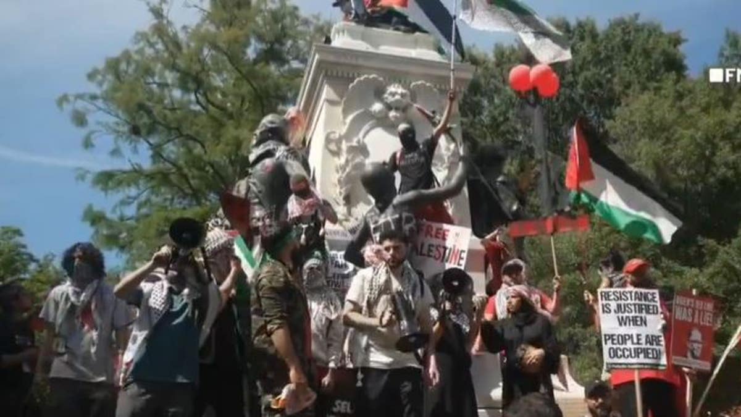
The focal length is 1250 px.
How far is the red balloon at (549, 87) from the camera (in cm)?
1610.9
